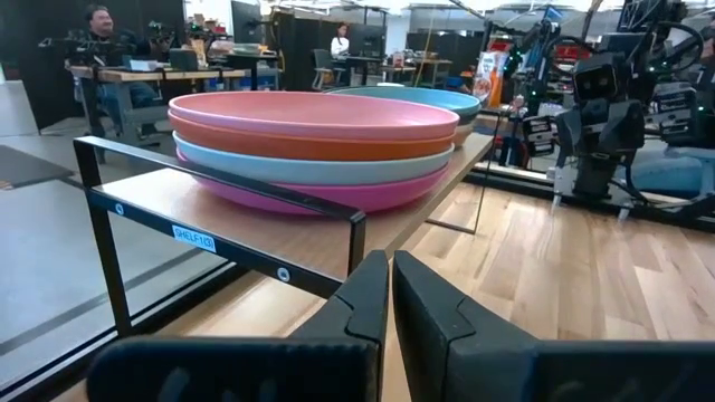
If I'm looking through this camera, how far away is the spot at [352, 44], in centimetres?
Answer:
Roughly 517.5 centimetres from the viewpoint.
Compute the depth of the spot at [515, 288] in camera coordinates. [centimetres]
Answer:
Estimated at 41.8 centimetres.
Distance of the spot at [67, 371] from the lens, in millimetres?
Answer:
265 millimetres or so.
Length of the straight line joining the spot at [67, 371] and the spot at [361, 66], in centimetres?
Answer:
Looks like 554.4 centimetres.
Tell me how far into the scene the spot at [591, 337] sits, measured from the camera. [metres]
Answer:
About 0.349 metres from the camera.
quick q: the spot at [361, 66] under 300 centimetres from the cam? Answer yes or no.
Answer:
no
